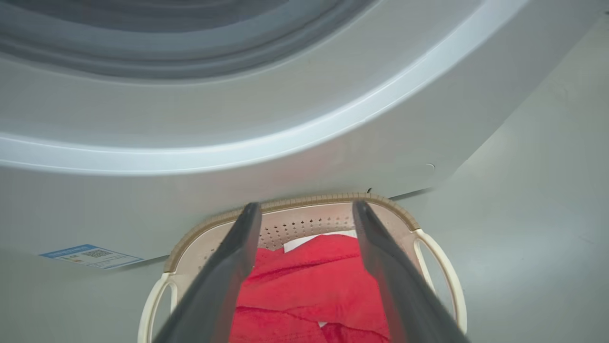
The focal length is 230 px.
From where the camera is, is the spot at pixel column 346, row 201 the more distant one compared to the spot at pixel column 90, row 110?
Yep.

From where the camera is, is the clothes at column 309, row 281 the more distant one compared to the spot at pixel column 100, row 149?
Yep.

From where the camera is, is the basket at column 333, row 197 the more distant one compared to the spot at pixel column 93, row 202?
Yep.

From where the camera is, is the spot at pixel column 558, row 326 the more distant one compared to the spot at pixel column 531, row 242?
Nope.

